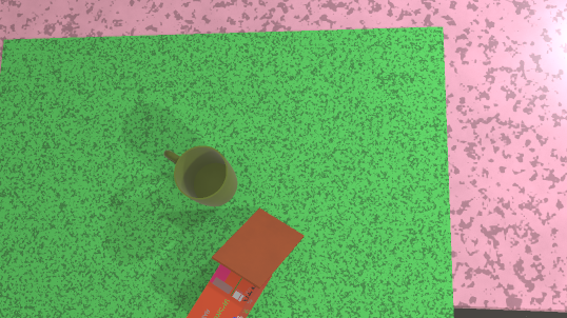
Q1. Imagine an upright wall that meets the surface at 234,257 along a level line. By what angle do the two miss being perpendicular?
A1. 43 deg

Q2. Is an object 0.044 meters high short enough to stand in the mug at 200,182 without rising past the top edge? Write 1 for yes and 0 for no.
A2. 1

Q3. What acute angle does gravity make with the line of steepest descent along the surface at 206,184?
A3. 90 deg

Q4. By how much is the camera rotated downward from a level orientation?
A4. 76 deg

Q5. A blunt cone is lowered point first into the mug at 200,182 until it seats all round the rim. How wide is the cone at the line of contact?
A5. 0.066 meters

